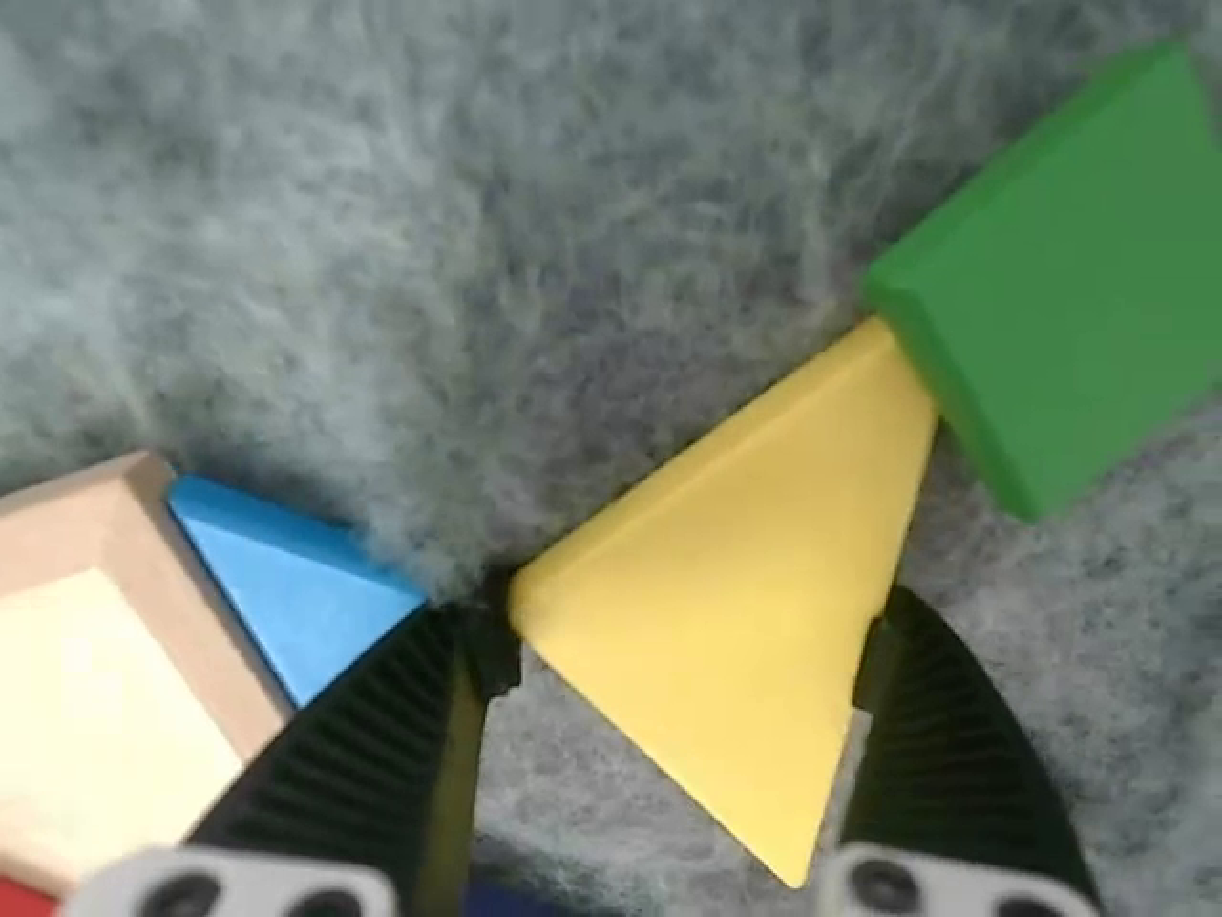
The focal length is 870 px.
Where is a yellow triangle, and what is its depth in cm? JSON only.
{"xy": [707, 610], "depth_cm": 10.6}
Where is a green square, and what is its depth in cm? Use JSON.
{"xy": [1054, 300], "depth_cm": 8.6}
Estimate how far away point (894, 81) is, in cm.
8.6
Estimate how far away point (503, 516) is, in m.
0.111
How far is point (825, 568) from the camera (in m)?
0.105
